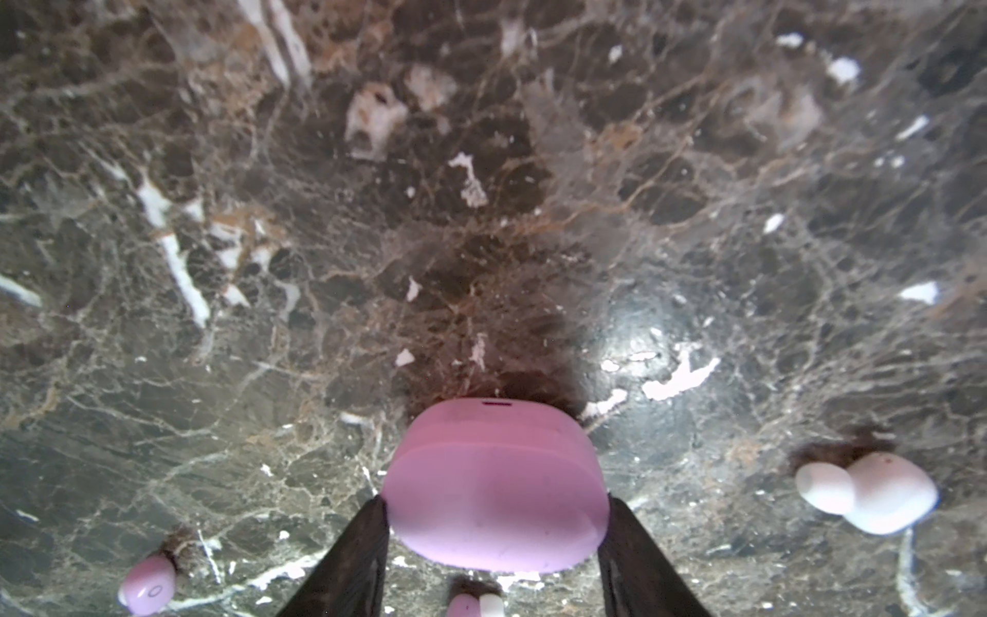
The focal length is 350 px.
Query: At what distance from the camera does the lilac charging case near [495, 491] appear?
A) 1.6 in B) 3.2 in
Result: B
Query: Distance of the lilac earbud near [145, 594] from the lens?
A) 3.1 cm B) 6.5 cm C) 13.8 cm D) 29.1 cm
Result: C
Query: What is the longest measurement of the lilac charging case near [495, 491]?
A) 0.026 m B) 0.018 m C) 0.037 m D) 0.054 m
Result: D
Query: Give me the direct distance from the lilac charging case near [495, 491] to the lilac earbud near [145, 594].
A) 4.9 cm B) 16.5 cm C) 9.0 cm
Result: B
